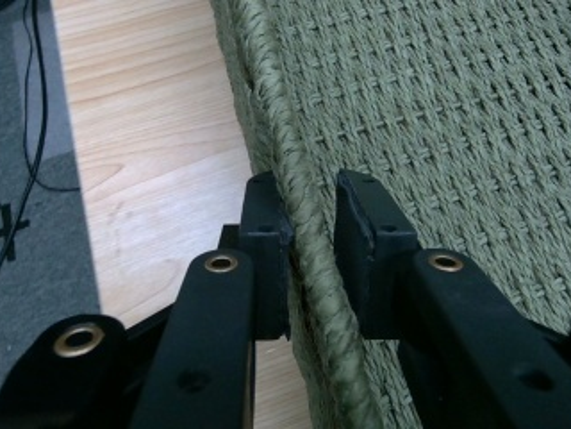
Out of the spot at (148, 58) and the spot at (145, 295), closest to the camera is the spot at (145, 295).
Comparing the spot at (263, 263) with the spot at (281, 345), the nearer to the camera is the spot at (263, 263).
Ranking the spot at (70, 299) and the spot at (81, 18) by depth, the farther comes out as the spot at (70, 299).
